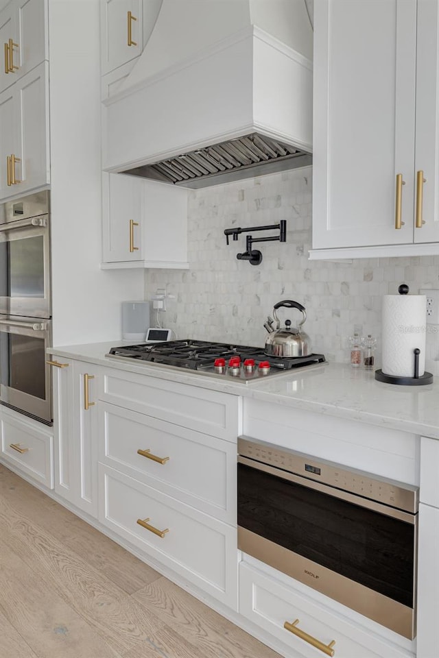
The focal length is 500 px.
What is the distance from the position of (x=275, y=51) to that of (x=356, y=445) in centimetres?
144

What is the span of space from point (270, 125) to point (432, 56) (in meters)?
0.57

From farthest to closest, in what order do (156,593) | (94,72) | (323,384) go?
(94,72) > (156,593) > (323,384)

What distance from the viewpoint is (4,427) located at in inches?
131

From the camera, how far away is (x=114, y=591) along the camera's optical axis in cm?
207

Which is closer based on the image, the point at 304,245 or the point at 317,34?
the point at 317,34

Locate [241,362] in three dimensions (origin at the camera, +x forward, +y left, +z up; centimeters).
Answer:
(208, -9, -14)

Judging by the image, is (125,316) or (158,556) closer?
(158,556)

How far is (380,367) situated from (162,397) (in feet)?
2.94

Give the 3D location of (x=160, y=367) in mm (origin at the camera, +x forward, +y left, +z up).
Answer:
(2057, 243, -156)

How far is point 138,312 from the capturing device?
9.92 feet

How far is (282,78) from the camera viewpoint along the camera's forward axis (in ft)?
6.19

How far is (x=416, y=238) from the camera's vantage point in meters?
1.56

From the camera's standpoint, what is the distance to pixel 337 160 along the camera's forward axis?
69.2 inches

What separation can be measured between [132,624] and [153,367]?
3.18 ft

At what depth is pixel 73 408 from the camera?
2.61m

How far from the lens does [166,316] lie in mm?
3061

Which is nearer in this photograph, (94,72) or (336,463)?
(336,463)

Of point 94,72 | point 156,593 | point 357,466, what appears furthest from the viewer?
point 94,72

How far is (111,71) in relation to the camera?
2.75m

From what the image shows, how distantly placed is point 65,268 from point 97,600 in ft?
5.43

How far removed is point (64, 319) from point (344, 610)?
201 cm

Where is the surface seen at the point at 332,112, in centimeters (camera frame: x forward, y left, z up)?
(177, -40, 76)
